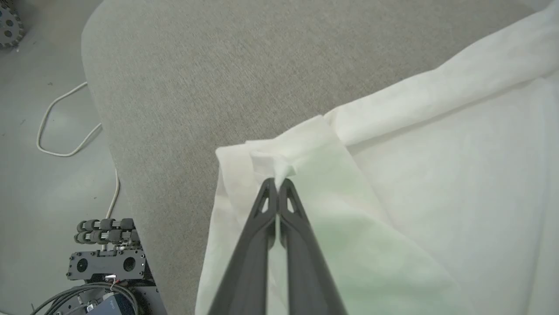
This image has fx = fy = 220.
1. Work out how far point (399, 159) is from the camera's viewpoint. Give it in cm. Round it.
16 centimeters
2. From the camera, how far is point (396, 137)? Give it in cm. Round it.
16 centimeters
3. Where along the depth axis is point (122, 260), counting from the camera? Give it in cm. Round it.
41 centimeters
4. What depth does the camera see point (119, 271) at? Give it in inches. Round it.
16 inches
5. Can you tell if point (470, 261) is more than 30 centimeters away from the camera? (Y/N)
N
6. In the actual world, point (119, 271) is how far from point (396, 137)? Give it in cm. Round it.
52 centimeters
